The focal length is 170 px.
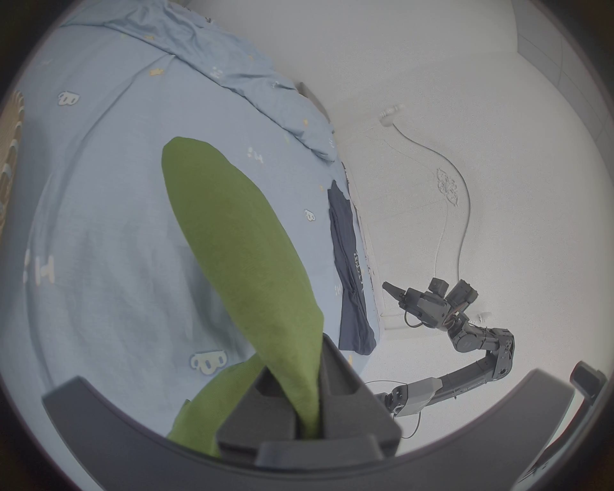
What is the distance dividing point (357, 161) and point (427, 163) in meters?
0.45

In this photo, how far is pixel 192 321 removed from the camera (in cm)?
17.2

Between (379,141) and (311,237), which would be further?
(379,141)

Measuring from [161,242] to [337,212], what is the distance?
0.59 meters

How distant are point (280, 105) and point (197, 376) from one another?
28.25 inches

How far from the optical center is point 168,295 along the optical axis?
0.16 meters

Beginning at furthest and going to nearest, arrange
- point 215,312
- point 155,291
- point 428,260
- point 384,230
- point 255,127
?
point 384,230 → point 428,260 → point 255,127 → point 215,312 → point 155,291

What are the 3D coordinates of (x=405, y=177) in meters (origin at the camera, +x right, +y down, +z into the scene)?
(0.574, -0.396, 0.831)

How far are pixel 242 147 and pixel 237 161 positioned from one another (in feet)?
0.17

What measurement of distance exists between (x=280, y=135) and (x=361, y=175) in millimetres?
684

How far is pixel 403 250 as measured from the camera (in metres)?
0.81

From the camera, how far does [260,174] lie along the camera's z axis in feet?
1.17

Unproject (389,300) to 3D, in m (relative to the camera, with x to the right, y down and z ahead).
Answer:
(0.450, 0.295, 0.828)

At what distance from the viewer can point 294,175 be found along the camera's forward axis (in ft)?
1.61

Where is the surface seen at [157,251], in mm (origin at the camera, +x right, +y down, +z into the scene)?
(-181, 6, 159)

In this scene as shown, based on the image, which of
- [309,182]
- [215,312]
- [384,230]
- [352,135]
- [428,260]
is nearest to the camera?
[215,312]

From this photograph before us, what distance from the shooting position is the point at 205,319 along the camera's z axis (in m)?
0.19

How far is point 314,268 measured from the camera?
43.7cm

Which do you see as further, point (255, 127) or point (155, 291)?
point (255, 127)

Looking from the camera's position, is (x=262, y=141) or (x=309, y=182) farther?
(x=309, y=182)

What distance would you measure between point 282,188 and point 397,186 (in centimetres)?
76.4

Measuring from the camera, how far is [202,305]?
190 millimetres

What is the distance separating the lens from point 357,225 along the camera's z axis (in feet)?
3.02
